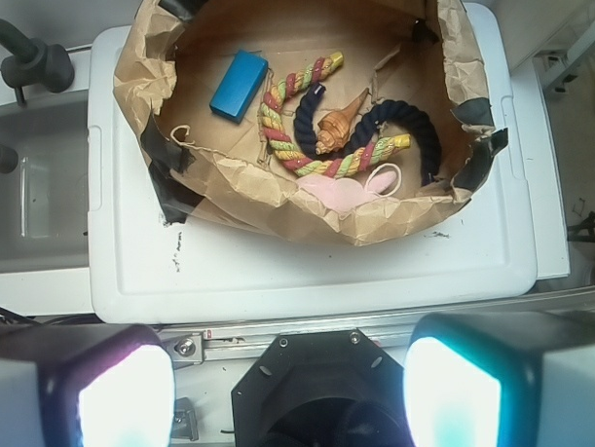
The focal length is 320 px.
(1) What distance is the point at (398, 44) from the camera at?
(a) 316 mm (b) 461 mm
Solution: a
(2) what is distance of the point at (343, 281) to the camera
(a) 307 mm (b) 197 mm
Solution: a
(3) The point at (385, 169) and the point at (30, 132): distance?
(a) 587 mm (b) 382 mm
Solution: b
